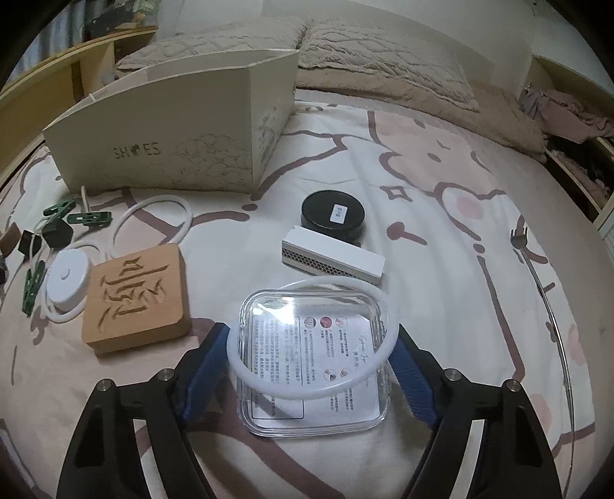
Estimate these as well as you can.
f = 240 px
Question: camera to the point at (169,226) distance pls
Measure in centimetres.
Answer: 16.5 cm from the camera.

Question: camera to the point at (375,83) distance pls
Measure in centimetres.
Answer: 55.5 cm from the camera.

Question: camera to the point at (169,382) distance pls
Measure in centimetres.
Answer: 6.4 cm from the camera.

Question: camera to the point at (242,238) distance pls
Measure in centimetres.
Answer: 16.5 cm from the camera.

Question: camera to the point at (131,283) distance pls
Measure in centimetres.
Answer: 11.3 cm from the camera.

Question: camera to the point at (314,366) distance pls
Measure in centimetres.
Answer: 11.0 cm from the camera.

